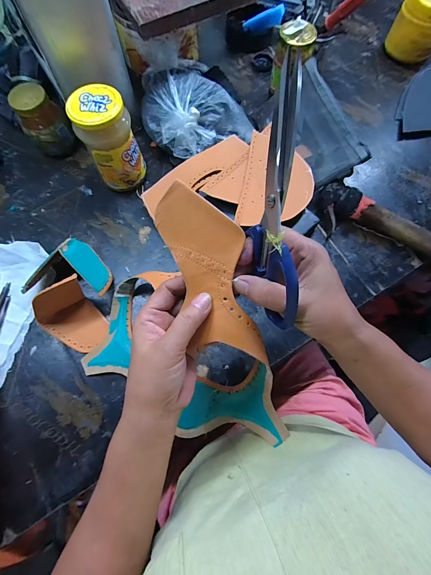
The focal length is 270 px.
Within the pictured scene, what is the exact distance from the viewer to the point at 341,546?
17.6 centimetres

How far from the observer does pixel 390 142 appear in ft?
1.698

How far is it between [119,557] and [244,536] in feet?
0.341

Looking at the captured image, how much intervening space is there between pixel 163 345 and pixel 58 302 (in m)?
0.232

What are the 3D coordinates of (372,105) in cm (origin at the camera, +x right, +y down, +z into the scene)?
(31.0, -35.8, 54.1)

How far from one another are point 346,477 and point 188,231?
233 millimetres

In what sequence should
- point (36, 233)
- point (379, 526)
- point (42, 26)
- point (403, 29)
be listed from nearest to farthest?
point (379, 526), point (42, 26), point (36, 233), point (403, 29)

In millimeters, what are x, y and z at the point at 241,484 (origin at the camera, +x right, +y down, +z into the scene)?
(26, 195, 272)

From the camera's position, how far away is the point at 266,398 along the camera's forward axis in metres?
0.316

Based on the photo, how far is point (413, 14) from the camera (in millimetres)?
521

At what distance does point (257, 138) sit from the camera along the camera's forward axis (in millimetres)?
460

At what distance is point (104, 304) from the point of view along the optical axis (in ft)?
1.336

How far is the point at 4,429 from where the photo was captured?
1.159 feet

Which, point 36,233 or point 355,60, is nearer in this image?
point 36,233

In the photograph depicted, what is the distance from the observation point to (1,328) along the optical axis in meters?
0.396

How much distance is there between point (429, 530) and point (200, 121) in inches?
20.90

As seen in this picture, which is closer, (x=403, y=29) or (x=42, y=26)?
(x=42, y=26)

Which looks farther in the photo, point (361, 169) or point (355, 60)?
point (355, 60)

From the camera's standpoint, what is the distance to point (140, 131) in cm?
51.3

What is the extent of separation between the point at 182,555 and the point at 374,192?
21.54 inches

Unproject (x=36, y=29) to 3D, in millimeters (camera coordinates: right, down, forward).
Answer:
(-219, -314, 335)

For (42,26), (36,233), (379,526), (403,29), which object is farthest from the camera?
(403,29)

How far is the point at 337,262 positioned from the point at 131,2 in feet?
1.624
